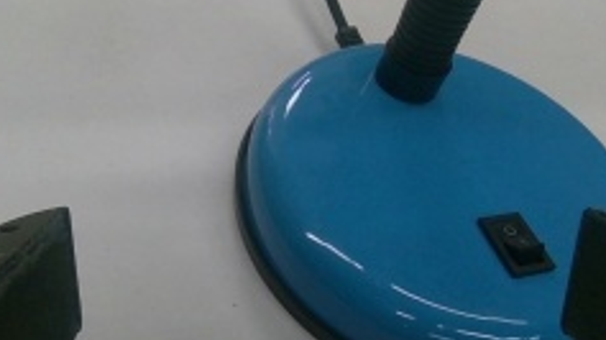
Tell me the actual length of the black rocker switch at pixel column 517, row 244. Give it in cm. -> About 1.9 cm.
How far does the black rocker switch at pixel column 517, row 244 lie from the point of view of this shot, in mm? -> I'd say 160 mm.
